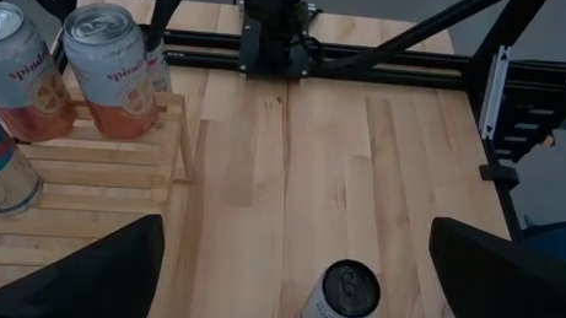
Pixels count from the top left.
Question: For my depth test, please say which of the spot at (220,283) and the shelf near (109,172) is the farther object. Tell me briefly.
Answer: The spot at (220,283) lies farther out.

Question: Seen from the camera, which is farther off, the spot at (397,116) or the spot at (244,184)? Tell me briefly.
Answer: Looks like the spot at (397,116).

Question: Depth estimate for the spot at (147,276), please. Answer in inches. Tell me briefly.
Answer: Maybe 3.6 inches.

Question: The spot at (276,314) is how far from the camera, in inches? Tell me briefly.
Answer: 19.2 inches.

